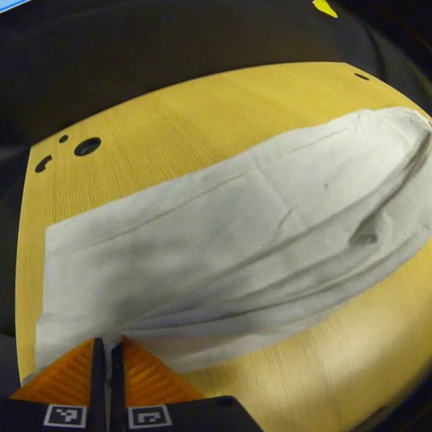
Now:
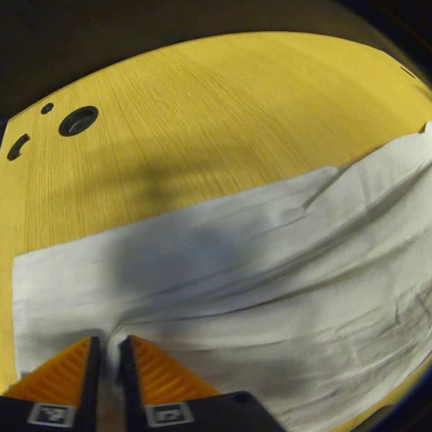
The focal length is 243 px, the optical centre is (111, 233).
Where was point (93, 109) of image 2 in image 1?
[98, 140]
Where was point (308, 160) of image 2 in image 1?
[227, 156]
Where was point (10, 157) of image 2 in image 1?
[37, 170]
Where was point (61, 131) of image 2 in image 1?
[75, 153]
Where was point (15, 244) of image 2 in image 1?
[46, 220]
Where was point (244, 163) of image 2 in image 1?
[188, 163]
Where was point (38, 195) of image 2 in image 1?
[62, 191]
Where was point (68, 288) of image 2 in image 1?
[86, 234]
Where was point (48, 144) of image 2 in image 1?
[67, 162]
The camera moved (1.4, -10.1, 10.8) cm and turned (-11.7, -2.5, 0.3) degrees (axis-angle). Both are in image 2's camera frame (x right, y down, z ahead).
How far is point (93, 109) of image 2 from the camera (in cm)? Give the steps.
Match in image 1: (98, 140)
Lens distortion: too large to triangulate
Depth: about 25.4 cm
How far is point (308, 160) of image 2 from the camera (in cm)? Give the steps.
Match in image 1: (227, 156)
Lens distortion: too large to triangulate
Depth: about 12.3 cm
